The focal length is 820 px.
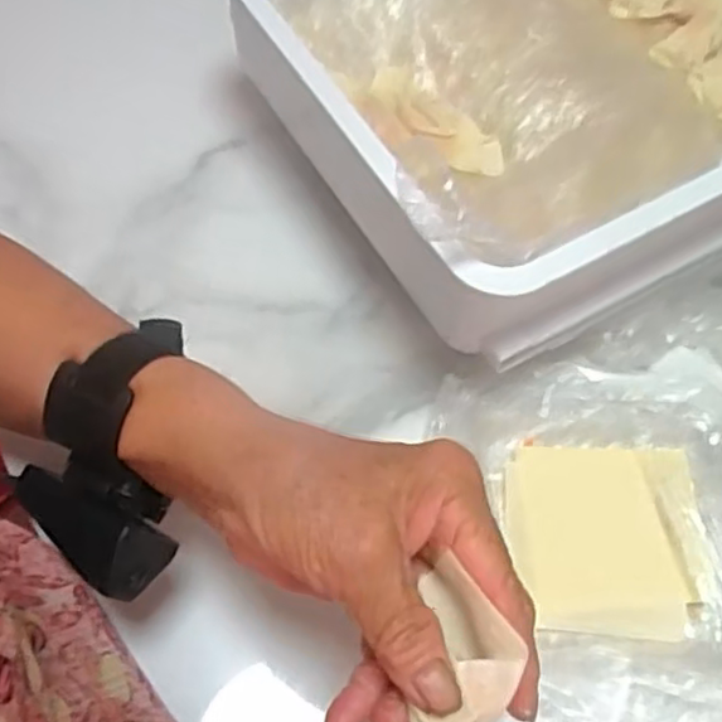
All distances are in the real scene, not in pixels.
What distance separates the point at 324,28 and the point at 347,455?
0.316 m

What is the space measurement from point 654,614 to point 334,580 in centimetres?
19.7

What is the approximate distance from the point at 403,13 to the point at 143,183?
18.5 centimetres

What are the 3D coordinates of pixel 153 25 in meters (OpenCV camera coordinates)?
(-0.146, -0.231, 0.579)

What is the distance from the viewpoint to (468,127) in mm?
461

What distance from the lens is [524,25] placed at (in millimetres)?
484

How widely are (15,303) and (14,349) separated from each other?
2.0cm

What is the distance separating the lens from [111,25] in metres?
0.575

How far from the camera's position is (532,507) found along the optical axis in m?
0.406

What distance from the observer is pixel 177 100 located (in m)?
0.541

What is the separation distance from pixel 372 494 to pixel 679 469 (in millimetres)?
226

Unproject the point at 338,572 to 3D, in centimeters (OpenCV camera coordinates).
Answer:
(-0.7, 6.5, 24.7)

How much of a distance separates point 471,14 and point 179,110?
19.2cm

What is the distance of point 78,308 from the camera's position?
318 millimetres

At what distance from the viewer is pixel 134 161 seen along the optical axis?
512 millimetres

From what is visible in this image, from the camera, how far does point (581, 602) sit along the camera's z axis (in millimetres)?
381

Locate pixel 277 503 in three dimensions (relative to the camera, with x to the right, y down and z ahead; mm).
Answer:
(-27, 45, 254)

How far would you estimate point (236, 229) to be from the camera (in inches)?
19.33
